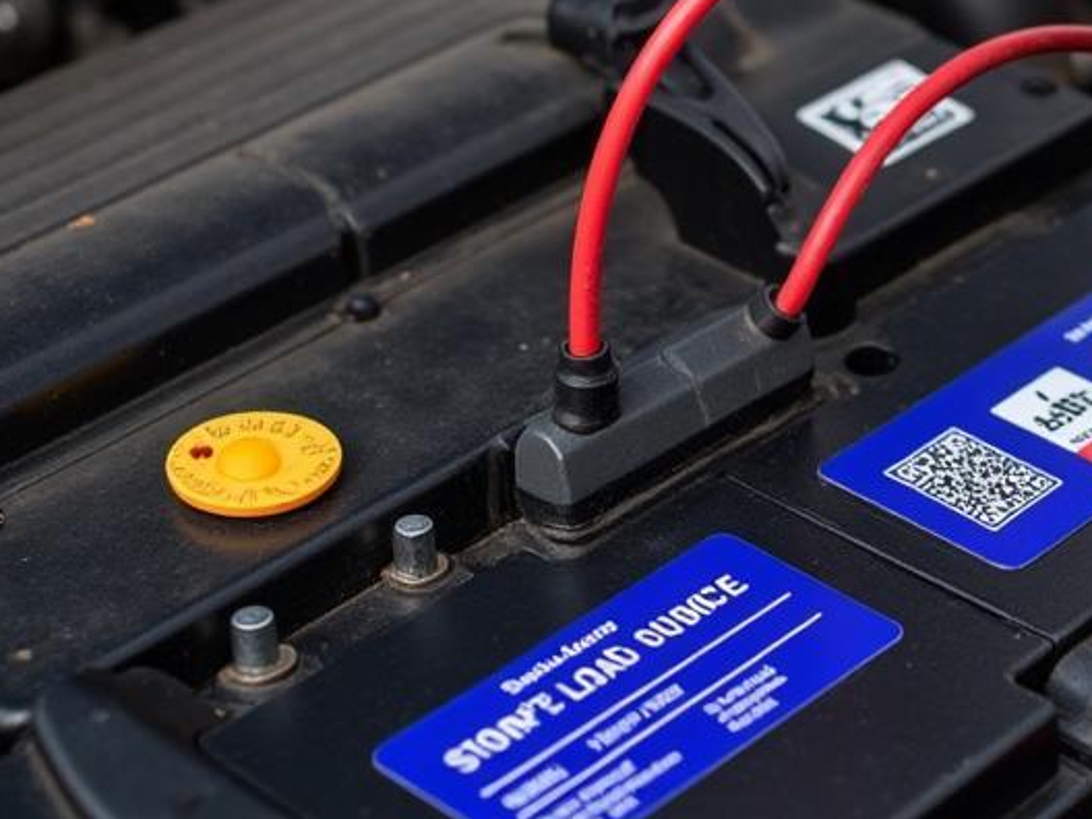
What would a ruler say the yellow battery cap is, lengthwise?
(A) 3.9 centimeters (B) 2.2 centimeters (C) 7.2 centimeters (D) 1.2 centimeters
(A) 3.9 centimeters
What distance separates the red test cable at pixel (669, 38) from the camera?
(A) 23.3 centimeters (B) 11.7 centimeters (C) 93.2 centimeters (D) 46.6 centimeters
(C) 93.2 centimeters
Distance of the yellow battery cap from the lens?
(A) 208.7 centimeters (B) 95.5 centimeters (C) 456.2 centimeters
(B) 95.5 centimeters
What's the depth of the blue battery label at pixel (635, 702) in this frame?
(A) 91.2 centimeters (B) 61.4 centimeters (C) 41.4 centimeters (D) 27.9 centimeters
(A) 91.2 centimeters
